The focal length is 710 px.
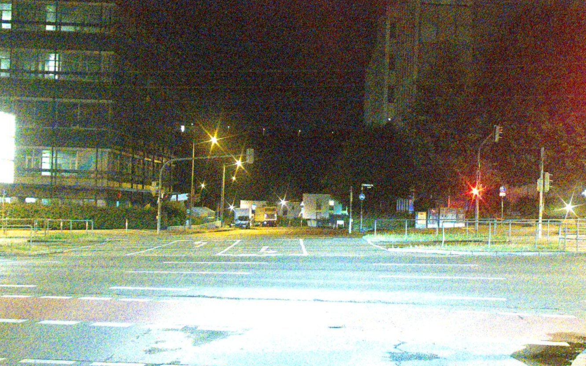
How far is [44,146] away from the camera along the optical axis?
6084cm

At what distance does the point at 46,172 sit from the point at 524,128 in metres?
38.3

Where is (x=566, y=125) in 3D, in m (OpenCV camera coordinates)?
(19.99, -4.03, 50.99)

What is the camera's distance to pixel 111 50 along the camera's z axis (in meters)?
60.6

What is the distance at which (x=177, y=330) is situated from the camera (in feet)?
29.9

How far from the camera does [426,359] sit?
753 cm

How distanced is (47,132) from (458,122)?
3364 cm

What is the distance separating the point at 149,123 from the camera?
71925 millimetres

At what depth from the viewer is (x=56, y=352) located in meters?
7.68

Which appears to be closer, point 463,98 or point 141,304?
point 141,304

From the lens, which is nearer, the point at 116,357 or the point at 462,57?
the point at 116,357

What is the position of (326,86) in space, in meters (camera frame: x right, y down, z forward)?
(1.46, -4.01, 31.18)

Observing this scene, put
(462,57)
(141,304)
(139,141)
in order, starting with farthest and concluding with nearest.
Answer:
(139,141), (462,57), (141,304)

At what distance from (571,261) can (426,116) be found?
1719 inches

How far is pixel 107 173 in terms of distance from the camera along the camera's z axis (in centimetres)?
5943

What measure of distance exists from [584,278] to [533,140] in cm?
3790

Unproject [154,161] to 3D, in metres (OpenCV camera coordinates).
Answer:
(-13.66, -1.99, 71.74)

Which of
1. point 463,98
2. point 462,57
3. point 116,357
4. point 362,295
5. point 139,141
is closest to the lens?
point 116,357

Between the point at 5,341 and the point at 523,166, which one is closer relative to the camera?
the point at 5,341

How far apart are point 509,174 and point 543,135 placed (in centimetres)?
470

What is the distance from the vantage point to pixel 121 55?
62.5 m

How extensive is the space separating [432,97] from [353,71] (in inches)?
1050

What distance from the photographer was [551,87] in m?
52.7
